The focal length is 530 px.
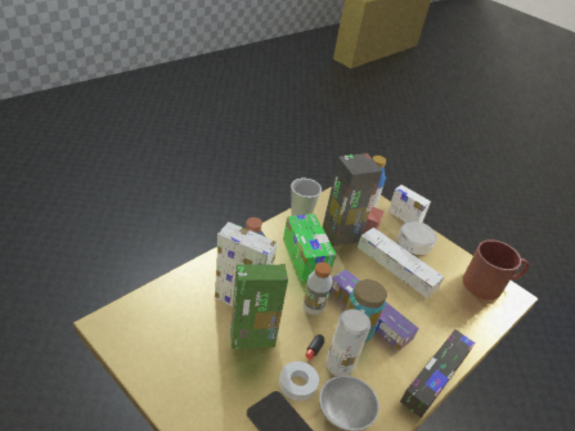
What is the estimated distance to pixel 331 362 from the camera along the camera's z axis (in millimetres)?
920

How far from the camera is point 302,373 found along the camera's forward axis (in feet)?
3.004

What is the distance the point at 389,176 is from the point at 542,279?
85.6 cm

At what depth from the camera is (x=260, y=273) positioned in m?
0.849

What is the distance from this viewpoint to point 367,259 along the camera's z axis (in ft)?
3.874

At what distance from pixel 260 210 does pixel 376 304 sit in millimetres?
1458

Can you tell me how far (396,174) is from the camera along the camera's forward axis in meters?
2.703

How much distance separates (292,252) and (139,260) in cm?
106.1

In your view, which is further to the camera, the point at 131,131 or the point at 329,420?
the point at 131,131

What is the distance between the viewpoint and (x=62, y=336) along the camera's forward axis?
1.710 metres

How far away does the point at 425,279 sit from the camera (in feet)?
3.610

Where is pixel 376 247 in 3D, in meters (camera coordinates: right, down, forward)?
(0.196, 0.071, 1.163)

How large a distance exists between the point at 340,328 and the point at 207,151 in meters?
1.911

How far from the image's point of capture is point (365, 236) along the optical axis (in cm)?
118.3

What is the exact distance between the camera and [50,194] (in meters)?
2.239

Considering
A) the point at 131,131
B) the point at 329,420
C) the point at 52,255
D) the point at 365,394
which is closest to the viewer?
the point at 329,420

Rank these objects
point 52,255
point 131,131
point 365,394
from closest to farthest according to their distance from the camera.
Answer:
1. point 365,394
2. point 52,255
3. point 131,131

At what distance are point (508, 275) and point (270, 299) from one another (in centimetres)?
53.1

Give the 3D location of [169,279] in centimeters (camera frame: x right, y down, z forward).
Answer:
(-24.0, 13.0, 105.7)

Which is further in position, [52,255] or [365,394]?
[52,255]

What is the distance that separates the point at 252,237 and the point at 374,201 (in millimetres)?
428

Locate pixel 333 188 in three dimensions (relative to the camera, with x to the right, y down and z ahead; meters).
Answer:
(0.101, -0.059, 1.157)
